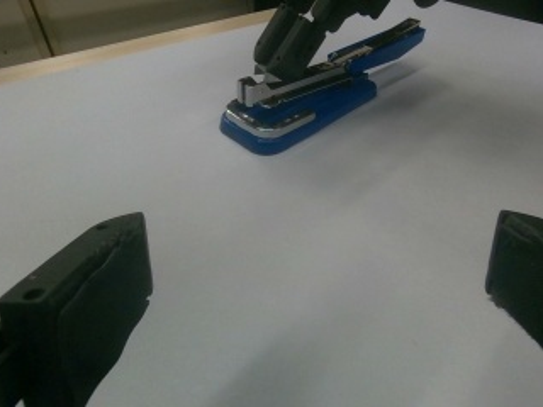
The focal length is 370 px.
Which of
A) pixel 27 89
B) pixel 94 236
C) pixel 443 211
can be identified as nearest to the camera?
pixel 94 236

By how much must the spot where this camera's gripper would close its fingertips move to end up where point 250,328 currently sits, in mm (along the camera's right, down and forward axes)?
(-21, 46, 44)

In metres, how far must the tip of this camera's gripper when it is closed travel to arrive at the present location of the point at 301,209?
0.097

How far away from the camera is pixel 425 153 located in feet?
0.828

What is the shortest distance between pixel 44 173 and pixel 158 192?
0.077m

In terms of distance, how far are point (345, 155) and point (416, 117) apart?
0.082 meters

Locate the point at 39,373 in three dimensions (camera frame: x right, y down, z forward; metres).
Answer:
(-0.039, 0.029, 0.063)

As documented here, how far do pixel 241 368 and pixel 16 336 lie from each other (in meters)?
0.098

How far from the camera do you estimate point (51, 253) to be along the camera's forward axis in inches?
7.30

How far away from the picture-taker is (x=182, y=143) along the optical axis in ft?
0.845

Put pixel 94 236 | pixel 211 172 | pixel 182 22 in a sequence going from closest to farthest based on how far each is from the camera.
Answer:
pixel 94 236
pixel 211 172
pixel 182 22

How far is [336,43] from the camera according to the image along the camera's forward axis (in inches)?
15.84

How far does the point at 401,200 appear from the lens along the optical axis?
8.52 inches

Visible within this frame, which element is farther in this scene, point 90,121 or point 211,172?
point 90,121

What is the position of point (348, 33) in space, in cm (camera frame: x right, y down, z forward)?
(9.0, -19.9, 42.7)

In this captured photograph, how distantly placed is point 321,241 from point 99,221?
0.121 metres

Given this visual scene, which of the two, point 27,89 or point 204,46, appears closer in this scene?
point 27,89

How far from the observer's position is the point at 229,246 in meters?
0.190

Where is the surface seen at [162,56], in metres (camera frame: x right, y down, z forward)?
(-0.109, -0.146, 0.368)

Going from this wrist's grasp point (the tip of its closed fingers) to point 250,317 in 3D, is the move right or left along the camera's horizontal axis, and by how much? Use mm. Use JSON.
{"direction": "left", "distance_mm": 22}

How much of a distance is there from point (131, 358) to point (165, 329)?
1.7 centimetres

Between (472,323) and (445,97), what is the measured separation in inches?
8.67

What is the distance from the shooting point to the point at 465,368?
5.67 inches

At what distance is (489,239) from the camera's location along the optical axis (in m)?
0.194

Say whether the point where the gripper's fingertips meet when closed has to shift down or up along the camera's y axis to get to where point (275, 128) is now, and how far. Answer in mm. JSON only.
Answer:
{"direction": "up", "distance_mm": 57}

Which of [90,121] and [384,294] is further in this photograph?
[90,121]

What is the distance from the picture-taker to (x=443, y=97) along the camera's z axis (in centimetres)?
31.3
